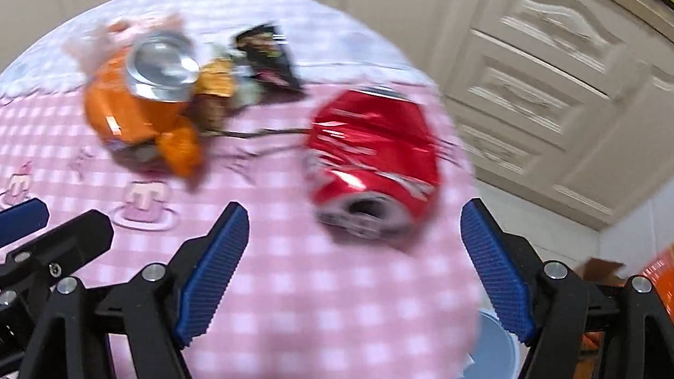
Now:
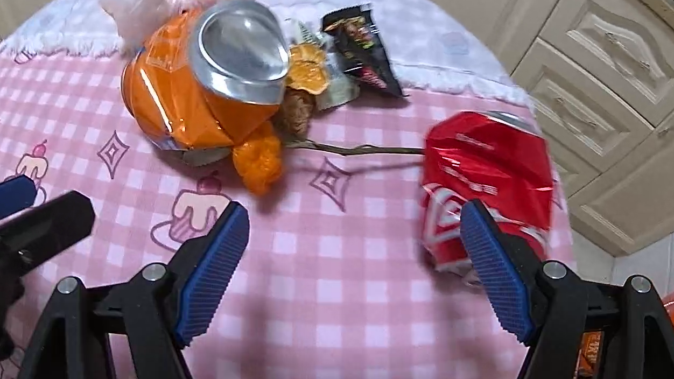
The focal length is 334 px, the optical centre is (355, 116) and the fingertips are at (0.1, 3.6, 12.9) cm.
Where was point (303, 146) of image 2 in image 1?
[214, 135]
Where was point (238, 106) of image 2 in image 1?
[159, 105]
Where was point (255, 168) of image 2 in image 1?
[174, 151]
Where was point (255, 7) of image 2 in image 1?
[168, 34]
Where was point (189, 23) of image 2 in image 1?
[128, 55]
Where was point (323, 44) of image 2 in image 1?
[235, 59]
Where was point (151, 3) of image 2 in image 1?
[100, 43]
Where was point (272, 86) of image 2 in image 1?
[183, 89]
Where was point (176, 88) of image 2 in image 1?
[120, 103]
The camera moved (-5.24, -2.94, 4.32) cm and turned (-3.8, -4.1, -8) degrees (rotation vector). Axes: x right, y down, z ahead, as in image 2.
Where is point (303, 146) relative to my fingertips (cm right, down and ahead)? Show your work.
Same point in image 1: (214, 135)
Lens distortion: too large to triangulate
Depth ≈ 19.3 cm
Right of the camera = (x − centre x) × depth / focal length = (303 − 355) × 19.3 / 334 = -3.0 cm
Down from the camera = (y − centre y) × depth / focal length = (146 − 116) × 19.3 / 334 = 1.7 cm
Offset = (right, down, depth) − fingertips = (-3.0, 1.7, 19.3) − (0.1, 3.6, 12.9) = (-3.1, -1.9, 6.4) cm
Is that point where the fingertips would close? no
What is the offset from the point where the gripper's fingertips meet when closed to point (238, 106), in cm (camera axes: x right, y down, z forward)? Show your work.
Same point in image 1: (159, 105)
Lens distortion: too large to triangulate
Depth ≈ 13.7 cm
Right of the camera ≈ -5.0 cm
Down from the camera ≈ -0.4 cm
Offset = (right, down, depth) − fingertips = (-5.0, -0.4, 13.7) − (0.1, 3.6, 12.9) = (-5.1, -4.0, 0.8) cm
Is that point where the fingertips would close? no
